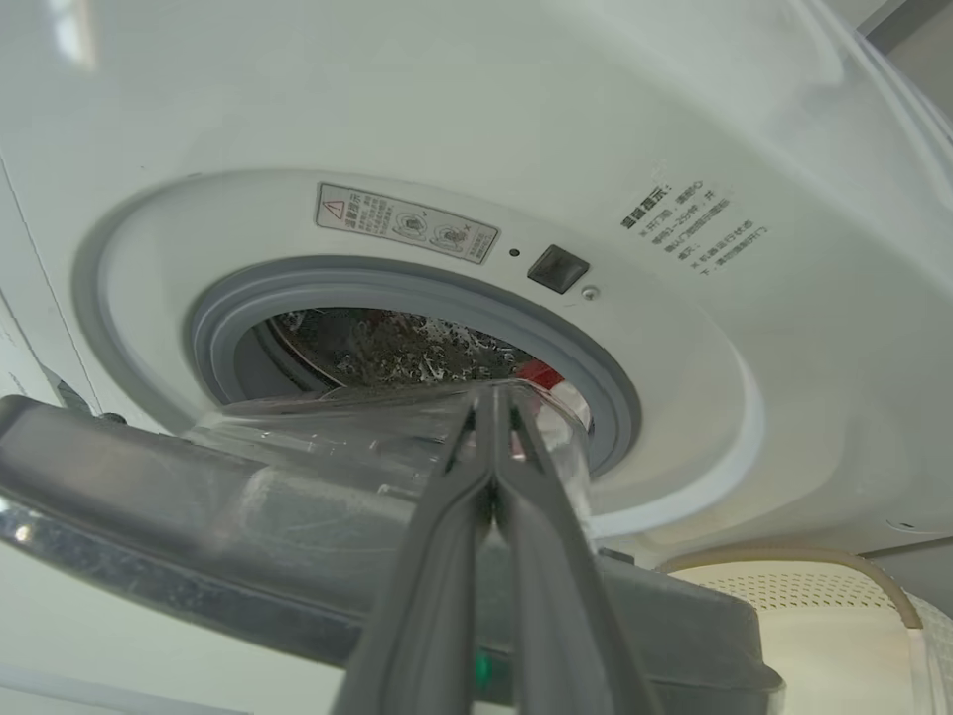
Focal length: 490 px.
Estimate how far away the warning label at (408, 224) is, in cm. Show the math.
True size ~ 7.6 cm
Opposite edges: (317, 202), (492, 244)
Size in the image = sqrt((492 - 317)**2 + (244 - 202)**2) = 180 px
Depth = focal length * true size / size in the image = 490 * 7.6 / 180 = 20.7 cm
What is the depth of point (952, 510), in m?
0.286
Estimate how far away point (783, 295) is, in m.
0.189
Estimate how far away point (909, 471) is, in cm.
26.2
